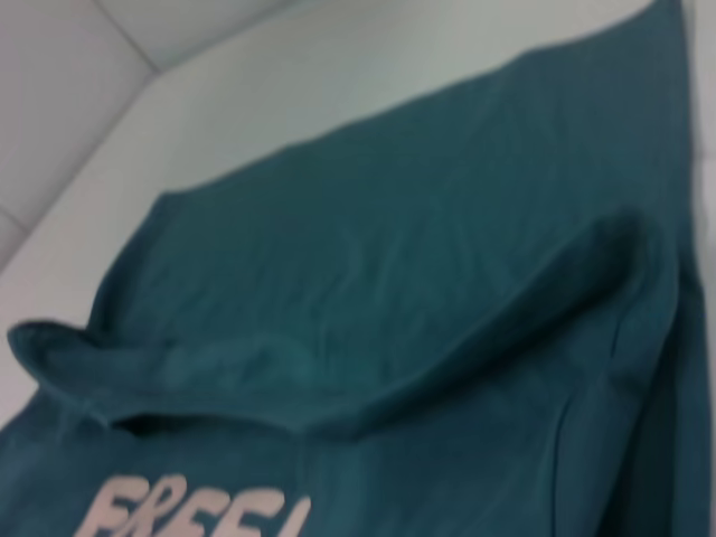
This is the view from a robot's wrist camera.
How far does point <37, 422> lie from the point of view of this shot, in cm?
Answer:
51.8 centimetres.
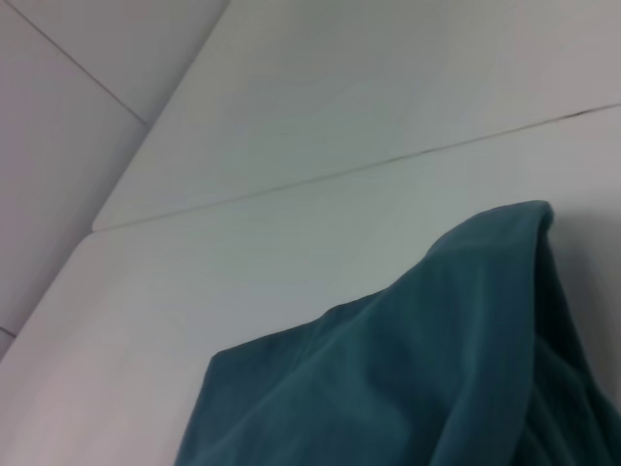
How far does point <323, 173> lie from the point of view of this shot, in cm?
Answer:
52.8 centimetres.
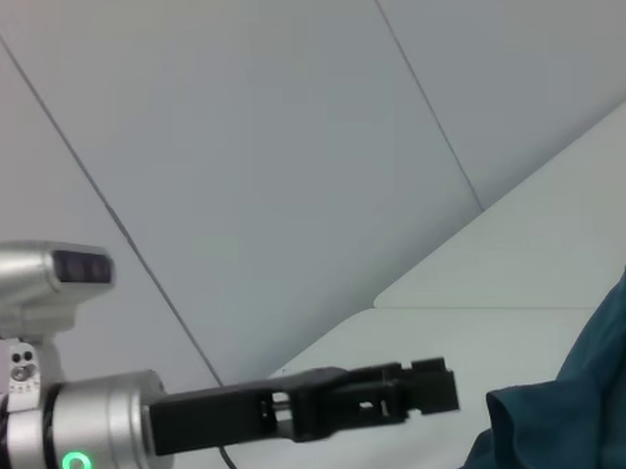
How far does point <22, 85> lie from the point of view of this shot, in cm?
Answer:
81.4 centimetres.
